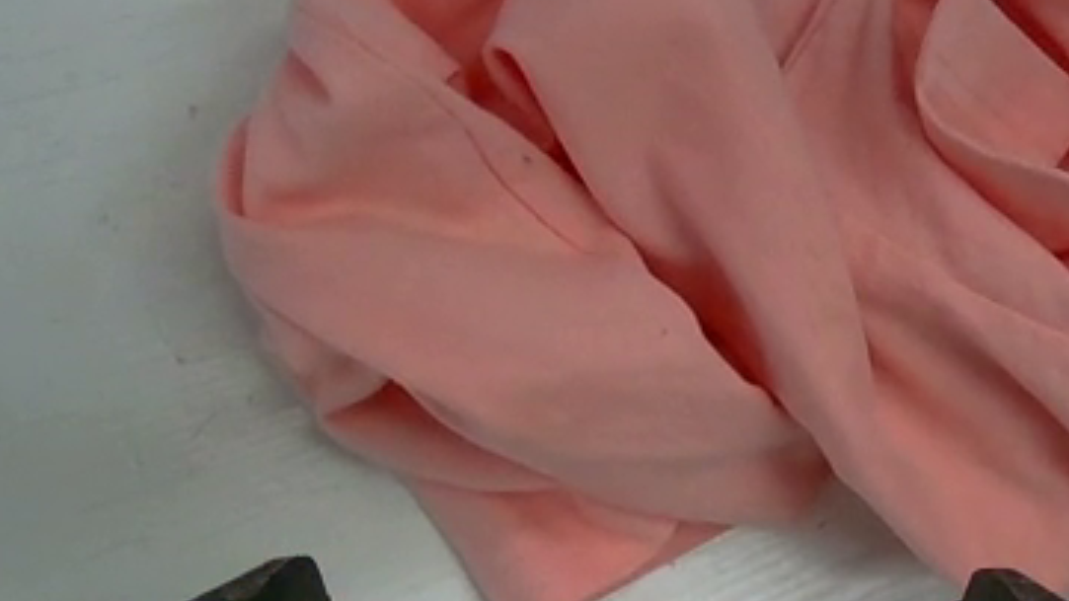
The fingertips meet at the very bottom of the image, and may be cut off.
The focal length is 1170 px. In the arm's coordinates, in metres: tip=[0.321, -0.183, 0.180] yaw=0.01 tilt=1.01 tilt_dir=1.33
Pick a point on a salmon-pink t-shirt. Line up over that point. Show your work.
Salmon-pink t-shirt: at (880, 303)
Going straight down, the gripper lands at: (437, 571)
Gap right in the image: about 0.095 m
Gap up in the image: about 0.065 m
Image right, in the arm's axes = (cos(yaw), sin(yaw)) = (cos(0.01), sin(0.01)) = (1.000, 0.010)
Image up, in the arm's axes = (-sin(yaw), cos(yaw)) = (-0.010, 1.000)
Move = gap right * image right + gap up * image up = 0.095 * (1.000, 0.010) + 0.065 * (-0.010, 1.000) = (0.094, 0.066) m
New position = tip + move = (0.321, -0.183) + (0.094, 0.066) = (0.415, -0.117) m
Length of the move = sqrt(0.094^2 + 0.066^2) = 0.115 m
Lined up already (within 0.02 m)? 0.115 >= 0.02, so no
